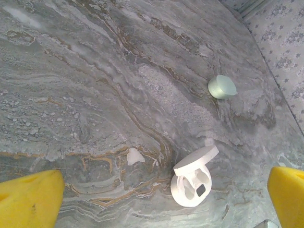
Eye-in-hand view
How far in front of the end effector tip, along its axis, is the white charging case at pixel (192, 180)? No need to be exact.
Something like 4 in.
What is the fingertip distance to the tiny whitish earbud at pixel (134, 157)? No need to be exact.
I'd put it at 5 in.
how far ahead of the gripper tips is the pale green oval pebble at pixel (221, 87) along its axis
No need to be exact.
It's 10 in.
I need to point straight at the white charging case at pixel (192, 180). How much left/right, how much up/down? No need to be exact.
Needs 1 in to the right and 4 in down to point at the white charging case at pixel (192, 180).
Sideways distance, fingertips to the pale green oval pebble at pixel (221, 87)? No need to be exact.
That's 4 in to the right.
